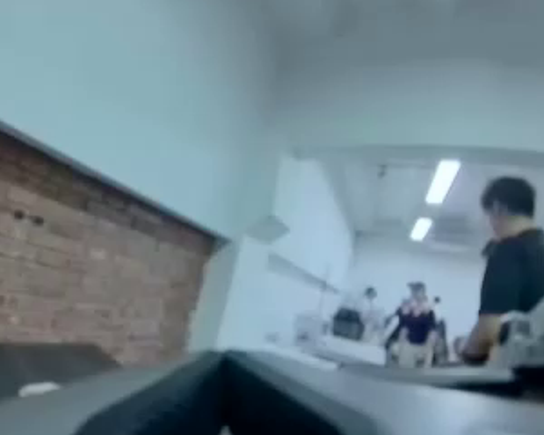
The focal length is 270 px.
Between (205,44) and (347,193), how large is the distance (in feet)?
12.56

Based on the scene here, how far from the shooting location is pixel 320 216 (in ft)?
10.94

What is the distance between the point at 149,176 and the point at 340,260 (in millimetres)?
4298

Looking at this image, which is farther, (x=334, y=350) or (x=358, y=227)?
(x=358, y=227)

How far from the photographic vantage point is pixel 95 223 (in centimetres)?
90.0

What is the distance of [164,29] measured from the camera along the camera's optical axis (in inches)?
37.57

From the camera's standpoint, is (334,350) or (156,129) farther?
(334,350)

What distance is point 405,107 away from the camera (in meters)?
1.57

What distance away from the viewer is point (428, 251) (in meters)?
5.83

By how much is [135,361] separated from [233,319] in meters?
0.62

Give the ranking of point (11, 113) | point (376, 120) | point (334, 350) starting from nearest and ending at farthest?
point (11, 113) → point (376, 120) → point (334, 350)

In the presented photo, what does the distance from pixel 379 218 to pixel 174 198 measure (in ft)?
17.14

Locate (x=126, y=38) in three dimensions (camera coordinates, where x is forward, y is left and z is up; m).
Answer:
(0.797, 0.507, 0.664)

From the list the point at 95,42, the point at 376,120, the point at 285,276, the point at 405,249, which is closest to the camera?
the point at 95,42

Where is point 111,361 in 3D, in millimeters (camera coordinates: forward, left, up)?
(813, 565, -536)

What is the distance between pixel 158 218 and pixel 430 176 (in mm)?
3699

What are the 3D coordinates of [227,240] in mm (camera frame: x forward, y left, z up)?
(1600, 261, -136)

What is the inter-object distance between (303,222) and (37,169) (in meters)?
2.36

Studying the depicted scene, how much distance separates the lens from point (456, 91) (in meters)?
1.48

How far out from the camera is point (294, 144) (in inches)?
69.23

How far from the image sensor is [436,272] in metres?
5.64

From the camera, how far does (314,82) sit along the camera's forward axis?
72.81 inches
